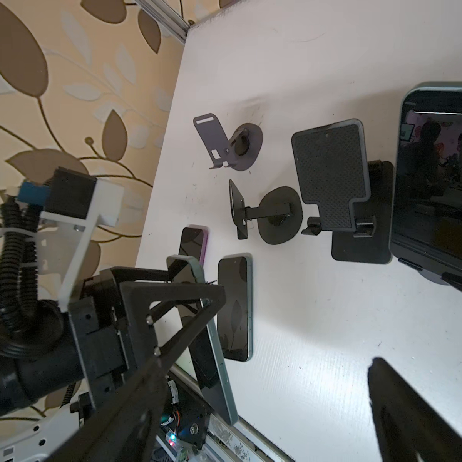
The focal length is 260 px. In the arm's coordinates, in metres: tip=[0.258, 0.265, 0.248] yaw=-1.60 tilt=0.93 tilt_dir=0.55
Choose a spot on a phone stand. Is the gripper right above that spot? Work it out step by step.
Phone stand: pixel (225, 148)
Going straight down, the gripper lands at: (395, 324)
Error right in the image ~ -0.210 m
Error up in the image ~ 0.245 m
Image right, in the arm's axes = (cos(yaw), sin(yaw)) = (cos(-1.60), sin(-1.60)) = (-0.029, -1.000)
Image up, in the arm's axes = (-sin(yaw), cos(yaw)) = (1.000, -0.029)
Move = error right * image right + error up * image up = -0.210 * (-0.029, -1.000) + 0.245 * (1.000, -0.029) = (0.251, 0.203) m
Target = tip + move = (0.258, 0.265) + (0.251, 0.203) = (0.509, 0.468) m
Length of the move = sqrt(0.251**2 + 0.203**2) = 0.323 m
Lined up (within 0.02 m)? 0.323 >= 0.02, so no
